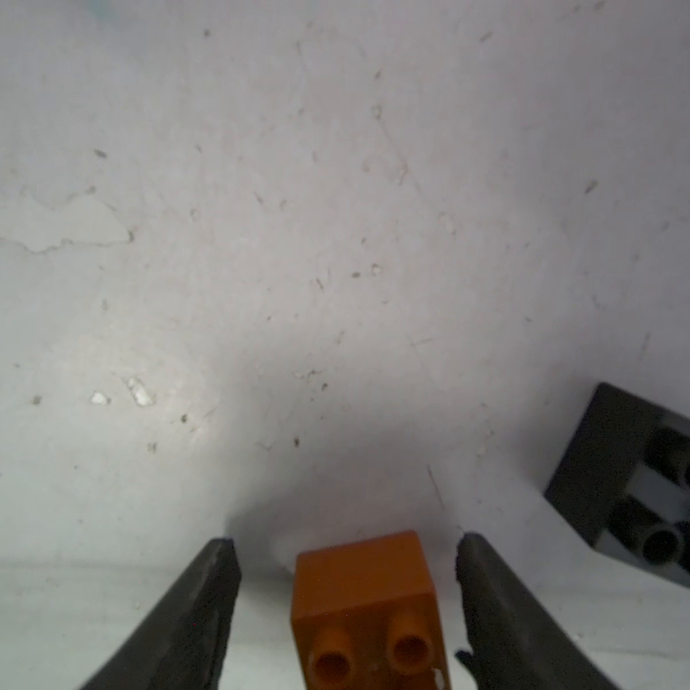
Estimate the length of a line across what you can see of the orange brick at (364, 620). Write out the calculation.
True span ≈ 3.1 cm
Edge pixels: (293, 633), (437, 608)
Apparent span = √((437 - 293)² + (633 - 608)²) = 146 px
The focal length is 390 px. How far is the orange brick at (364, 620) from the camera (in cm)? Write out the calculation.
Distance = focal length · true span / apparent span = 390 · 3.1 / 146 = 8.3 cm
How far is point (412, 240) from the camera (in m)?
0.088
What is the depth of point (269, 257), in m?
0.088
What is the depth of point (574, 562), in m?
0.104
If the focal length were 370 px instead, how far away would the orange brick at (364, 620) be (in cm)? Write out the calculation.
Distance = focal length · true span / apparent span = 370 · 3.1 / 146 = 7.9 cm
